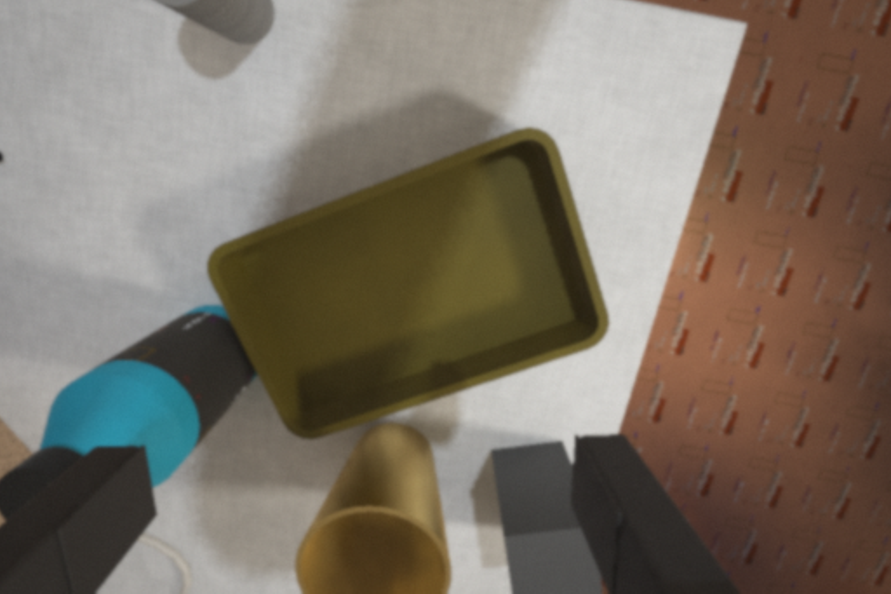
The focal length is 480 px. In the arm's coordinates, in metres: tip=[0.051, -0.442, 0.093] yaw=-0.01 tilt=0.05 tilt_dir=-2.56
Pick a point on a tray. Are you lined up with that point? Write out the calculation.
Tray: at (415, 286)
Where the gripper would land: (417, 270)
Error right in the image ~ -0.002 m
Error up in the image ~ -0.010 m
Image right, in the arm's axes = (cos(yaw), sin(yaw)) = (cos(-0.01), sin(-0.01)) = (1.000, -0.010)
Image up, in the arm's axes = (-sin(yaw), cos(yaw)) = (0.010, 1.000)
Move = error right * image right + error up * image up = -0.002 * (1.000, -0.010) + (-0.010) * (0.010, 1.000) = (-0.002, -0.010) m
New position = tip + move = (0.051, -0.442) + (-0.002, -0.010) = (0.049, -0.452) m
Distance to move = sqrt((-0.002)**2 + (-0.010)**2) = 0.010 m
Lined up (within 0.02 m)? 0.010 < 0.02, so yes
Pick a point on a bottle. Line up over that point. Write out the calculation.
Bottle: at (140, 403)
Where the gripper would land: (417, 270)
Error right in the image ~ -0.114 m
Error up in the image ~ -0.033 m
Image right, in the arm's axes = (cos(yaw), sin(yaw)) = (cos(-0.01), sin(-0.01)) = (1.000, -0.010)
Image up, in the arm's axes = (-sin(yaw), cos(yaw)) = (0.010, 1.000)
Move = error right * image right + error up * image up = -0.114 * (1.000, -0.010) + (-0.033) * (0.010, 1.000) = (-0.114, -0.032) m
New position = tip + move = (0.051, -0.442) + (-0.114, -0.032) = (-0.063, -0.474) m
Distance to move = sqrt((-0.114)**2 + (-0.032)**2) = 0.118 m
Lined up already (within 0.02 m)? 0.118 >= 0.02, so no
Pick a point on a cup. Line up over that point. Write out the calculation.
Cup: at (380, 539)
Where the gripper would land: (417, 270)
Error right in the image ~ -0.025 m
Error up in the image ~ -0.163 m
Image right, in the arm's axes = (cos(yaw), sin(yaw)) = (cos(-0.01), sin(-0.01)) = (1.000, -0.010)
Image up, in the arm's axes = (-sin(yaw), cos(yaw)) = (0.010, 1.000)
Move = error right * image right + error up * image up = -0.025 * (1.000, -0.010) + (-0.163) * (0.010, 1.000) = (-0.027, -0.163) m
New position = tip + move = (0.051, -0.442) + (-0.027, -0.163) = (0.024, -0.605) m
Distance to move = sqrt((-0.027)**2 + (-0.163)**2) = 0.165 m
Lined up already (within 0.02 m)? 0.165 >= 0.02, so no
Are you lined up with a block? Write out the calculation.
Block: at (542, 521)
Where the gripper would land: (417, 270)
Error right in the image ~ 0.068 m
Error up in the image ~ -0.124 m
Image right, in the arm's axes = (cos(yaw), sin(yaw)) = (cos(-0.01), sin(-0.01)) = (1.000, -0.010)
Image up, in the arm's axes = (-sin(yaw), cos(yaw)) = (0.010, 1.000)
Move = error right * image right + error up * image up = 0.068 * (1.000, -0.010) + (-0.124) * (0.010, 1.000) = (0.067, -0.125) m
New position = tip + move = (0.051, -0.442) + (0.067, -0.125) = (0.118, -0.567) m
Distance to move = sqrt(0.067**2 + (-0.125)**2) = 0.142 m
Lined up (within 0.02 m)? 0.142 >= 0.02, so no
